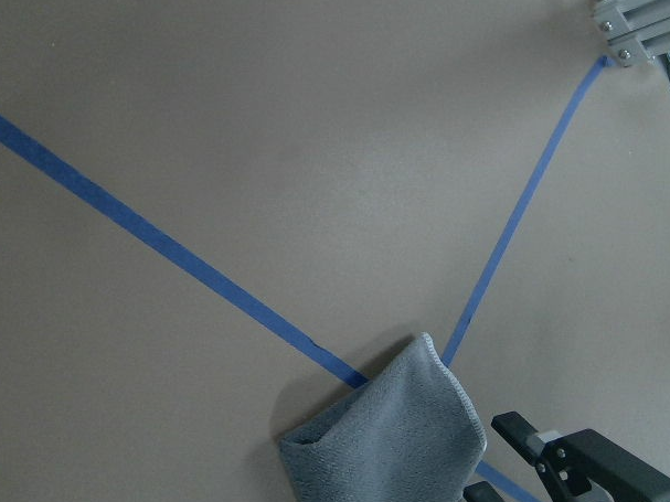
| the point at 83,314 depth value | 0.253 m |
| depth of the point at 38,284 | 0.244 m |
| camera proximity the point at 538,490 vs the point at 19,253 | the point at 19,253 |
| measured depth of the point at 39,468 | 0.244 m |
| the point at 512,406 range from camera | 0.398 m |
| the point at 606,210 distance from the point at 538,490 | 0.247 m |
